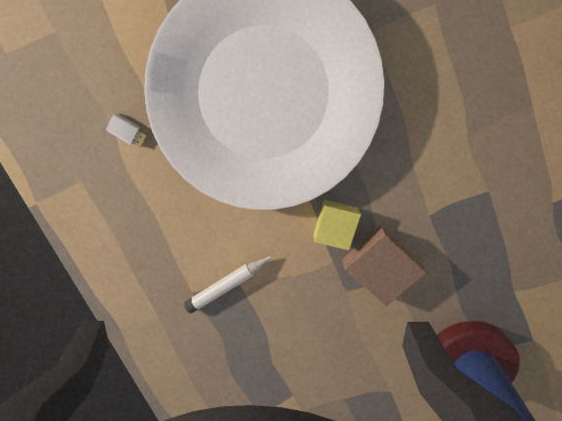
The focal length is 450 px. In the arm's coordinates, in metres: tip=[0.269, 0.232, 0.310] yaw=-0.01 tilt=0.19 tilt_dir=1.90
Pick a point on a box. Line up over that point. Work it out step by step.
Box: pixel (383, 266)
Spot straight below the gripper: (275, 152)
Gap right in the image ≈ 0.108 m
Gap up in the image ≈ -0.108 m
Image right, in the arm's axes = (cos(yaw), sin(yaw)) = (cos(-0.01), sin(-0.01)) = (1.000, -0.010)
Image up, in the arm's axes = (-sin(yaw), cos(yaw)) = (0.010, 1.000)
Move = gap right × image right + gap up × image up = 0.108 × (1.000, -0.010) + (-0.108) × (0.010, 1.000) = (0.107, -0.109) m
New position = tip + move = (0.269, 0.232) + (0.107, -0.109) = (0.376, 0.123) m
Distance to move = √(0.107² + (-0.109)²) = 0.153 m
Lined up to begin with (within 0.02 m)? 0.153 ≥ 0.02, so no
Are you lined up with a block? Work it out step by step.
Block: pixel (337, 224)
Spot straight below the gripper: (275, 152)
Gap right in the image ≈ 0.061 m
Gap up in the image ≈ -0.066 m
Image right, in the arm's axes = (cos(yaw), sin(yaw)) = (cos(-0.01), sin(-0.01)) = (1.000, -0.010)
Image up, in the arm's axes = (-sin(yaw), cos(yaw)) = (0.010, 1.000)
Move = gap right × image right + gap up × image up = 0.061 × (1.000, -0.010) + (-0.066) × (0.010, 1.000) = (0.060, -0.067) m
New position = tip + move = (0.269, 0.232) + (0.060, -0.067) = (0.329, 0.165) m
Distance to move = √(0.060² + (-0.067)²) = 0.090 m
Lined up (within 0.02 m)? 0.090 ≥ 0.02, so no
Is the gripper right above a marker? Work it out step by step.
Marker: pixel (223, 285)
Spot straight below the gripper: (275, 152)
Gap right in the image ≈ -0.053 m
Gap up in the image ≈ -0.141 m
Image right, in the arm's axes = (cos(yaw), sin(yaw)) = (cos(-0.01), sin(-0.01)) = (1.000, -0.010)
Image up, in the arm's axes = (-sin(yaw), cos(yaw)) = (0.010, 1.000)
Move = gap right × image right + gap up × image up = -0.053 × (1.000, -0.010) + (-0.141) × (0.010, 1.000) = (-0.054, -0.140) m
New position = tip + move = (0.269, 0.232) + (-0.054, -0.140) = (0.215, 0.092) m
Distance to move = √((-0.054)² + (-0.140)²) = 0.150 m
Lined up (within 0.02 m)? 0.150 ≥ 0.02, so no
